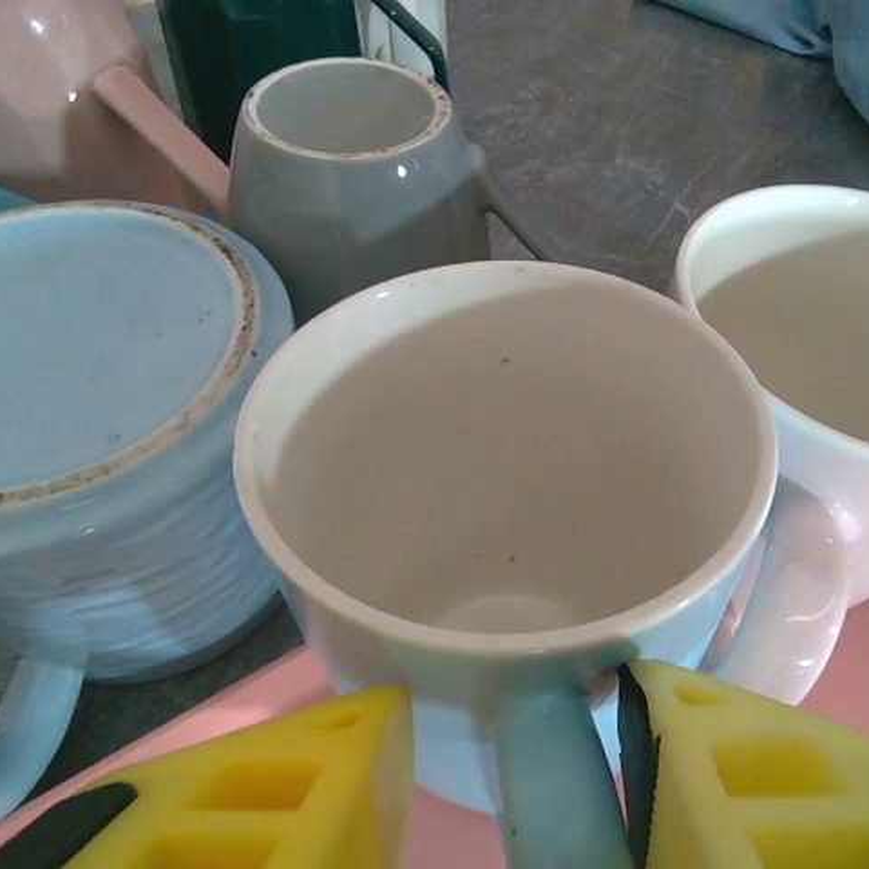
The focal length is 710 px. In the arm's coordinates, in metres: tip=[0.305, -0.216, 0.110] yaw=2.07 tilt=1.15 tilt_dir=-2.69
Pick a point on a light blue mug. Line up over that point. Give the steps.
Light blue mug: pixel (506, 453)
Where the gripper would land: (514, 699)
Error right in the image ≈ 0.000 m
Error up in the image ≈ 0.052 m
Image right, in the arm's axes = (cos(yaw), sin(yaw)) = (cos(2.07), sin(2.07)) = (-0.479, 0.878)
Image up, in the arm's axes = (-sin(yaw), cos(yaw)) = (-0.878, -0.479)
Move = error right × image right + error up × image up = 0.000 × (-0.479, 0.878) + 0.052 × (-0.878, -0.479) = (-0.046, -0.025) m
New position = tip + move = (0.305, -0.216) + (-0.046, -0.025) = (0.259, -0.241) m
Distance to move = √((-0.046)² + (-0.025)²) = 0.052 m
Lined up already (within 0.02 m)? 0.052 ≥ 0.02, so no
